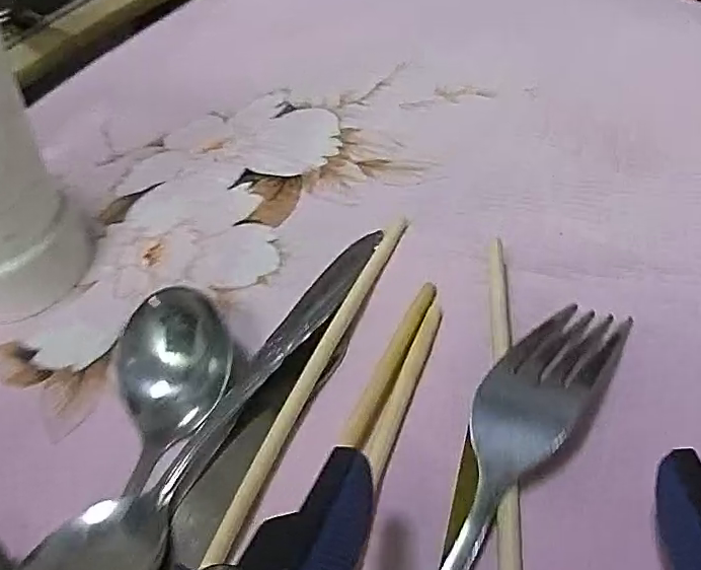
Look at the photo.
Q1. Is there a desk in view?
A1. yes

Q2. I want to know how far the chopstick at (511, 535) is from the camera. In centimetres, please. Answer in a sentence.
A2. The chopstick at (511, 535) sits 12.7 cm from the camera.

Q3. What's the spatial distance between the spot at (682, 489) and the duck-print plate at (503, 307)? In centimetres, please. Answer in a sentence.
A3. No duck-print plate in view, so I can't say.

Q4. Find a steel fork. Give the pixel, then the depth in centimetres.
A4. (516, 433), 13.6 cm

